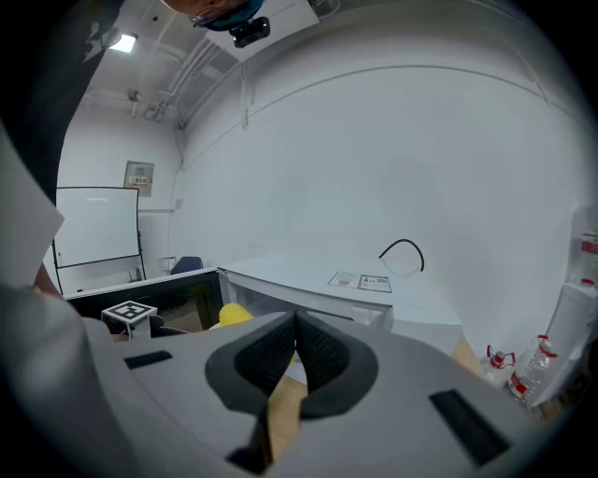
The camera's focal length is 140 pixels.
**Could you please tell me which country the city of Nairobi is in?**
Nairobi is in Kenya.

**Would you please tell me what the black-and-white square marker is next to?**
The square marker is next to a yellow object, which is to its right.

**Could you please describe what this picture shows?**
It is a fisheye view from a gripper in a white-walled room, with a whiteboard on the left, a white surface with printed labels in the middle, and clear plastic bottles on the right.

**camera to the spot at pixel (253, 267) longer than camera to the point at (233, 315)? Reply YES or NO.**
YES

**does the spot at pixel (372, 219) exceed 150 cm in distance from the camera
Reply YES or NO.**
NO

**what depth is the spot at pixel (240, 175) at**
about 100.8 cm

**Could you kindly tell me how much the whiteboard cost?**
I'm sorry, but I can't tell the whiteboard's price from a photo.

